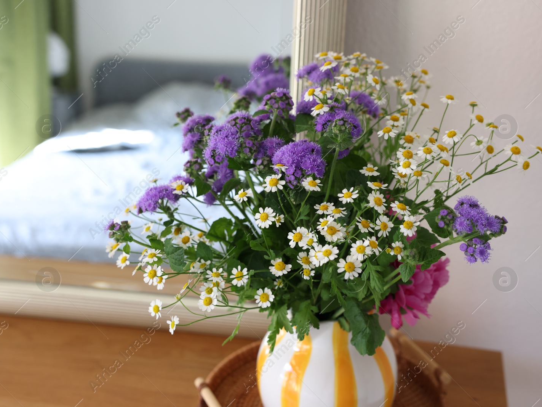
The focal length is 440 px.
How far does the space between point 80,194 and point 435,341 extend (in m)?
0.81

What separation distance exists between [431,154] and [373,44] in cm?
47

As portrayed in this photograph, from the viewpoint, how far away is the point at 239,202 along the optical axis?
541mm

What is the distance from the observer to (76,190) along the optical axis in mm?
882

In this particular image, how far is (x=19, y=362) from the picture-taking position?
81 centimetres

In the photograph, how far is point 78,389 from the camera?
75cm

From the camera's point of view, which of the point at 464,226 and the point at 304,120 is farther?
the point at 304,120

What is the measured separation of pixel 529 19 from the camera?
0.78m

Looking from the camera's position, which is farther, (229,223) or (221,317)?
(221,317)

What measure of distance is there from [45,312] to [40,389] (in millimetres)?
215

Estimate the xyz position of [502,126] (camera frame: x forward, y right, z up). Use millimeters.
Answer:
(837, 448, 149)

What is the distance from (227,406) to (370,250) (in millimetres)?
425

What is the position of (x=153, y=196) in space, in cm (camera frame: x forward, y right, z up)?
(50, -13, 1)

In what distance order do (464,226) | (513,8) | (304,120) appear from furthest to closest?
(513,8), (304,120), (464,226)

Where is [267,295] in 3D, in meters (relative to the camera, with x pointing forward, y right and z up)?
(0.49, 0.00, -0.10)

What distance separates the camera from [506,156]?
0.84 meters

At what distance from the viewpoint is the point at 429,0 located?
2.62ft

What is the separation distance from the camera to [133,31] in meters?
0.85

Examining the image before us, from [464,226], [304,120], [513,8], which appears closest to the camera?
[464,226]

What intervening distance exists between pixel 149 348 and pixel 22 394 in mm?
216

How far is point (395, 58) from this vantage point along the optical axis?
836 mm

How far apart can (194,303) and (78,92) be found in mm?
475
